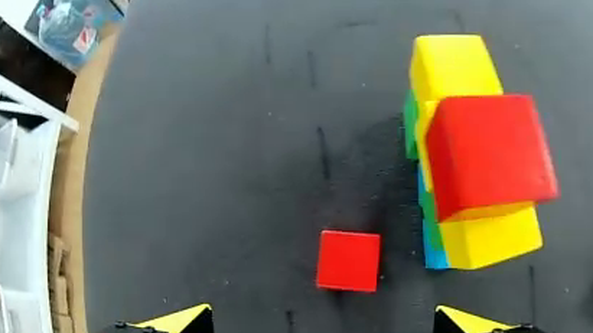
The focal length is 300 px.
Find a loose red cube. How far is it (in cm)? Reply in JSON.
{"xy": [349, 260], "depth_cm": 15.3}
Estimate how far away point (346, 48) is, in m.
0.212
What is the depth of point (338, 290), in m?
0.179
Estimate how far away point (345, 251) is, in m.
0.155
